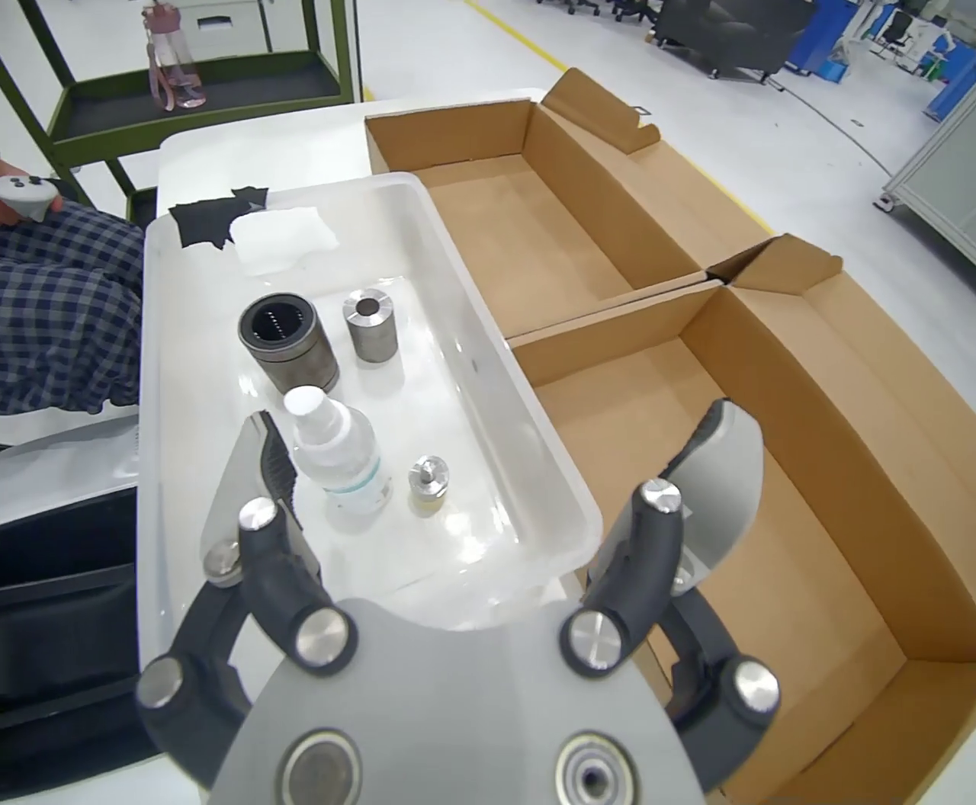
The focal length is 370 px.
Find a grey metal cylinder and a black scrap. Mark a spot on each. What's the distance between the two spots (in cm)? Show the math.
Grey metal cylinder: at (373, 324), depth: about 27.2 cm
Black scrap: at (215, 219), depth: about 25.4 cm
Difference in the image plane: about 13.2 cm
Depth difference = 27.2 - 25.4 = 1.8 cm
Distance = sqrt(difference in the image plane^2 + depth difference^2) = sqrt(13.2^2 + 1.8^2) = 13.3 cm
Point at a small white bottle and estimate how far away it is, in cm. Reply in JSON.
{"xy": [336, 448], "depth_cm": 16.5}
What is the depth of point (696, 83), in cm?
259.8
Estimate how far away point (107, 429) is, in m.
0.499
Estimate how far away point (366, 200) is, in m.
0.287
